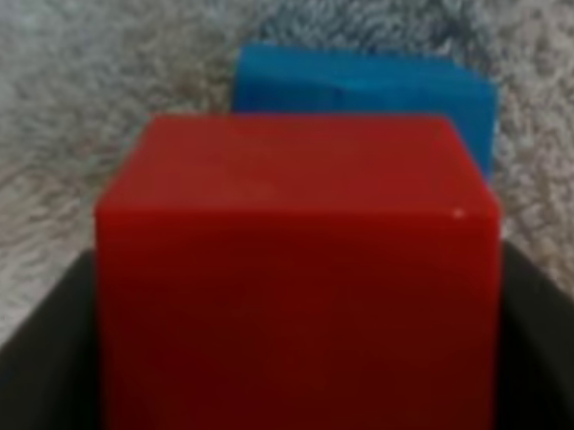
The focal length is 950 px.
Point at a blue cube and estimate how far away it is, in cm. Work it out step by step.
Position in the image: (281, 80)
Edge pixels: (239, 58), (494, 126)
Apparent span = √((494 - 239)² + (126 - 58)²) = 264 px
Real span ≈ 4.3 cm
Distance from the camera = focal length · real span / apparent span = 950 · 4.3 / 264 = 15.5 cm
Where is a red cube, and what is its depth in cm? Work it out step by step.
Position in the image: (298, 266)
Edge pixels: (98, 279), (497, 279)
Apparent span = 497 - 98 = 399 px
Real span ≈ 4.2 cm
Distance from the camera = focal length · real span / apparent span = 950 · 4.2 / 399 = 10.0 cm
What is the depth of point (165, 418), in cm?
10.2
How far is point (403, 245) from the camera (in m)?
0.099
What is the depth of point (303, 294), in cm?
9.9
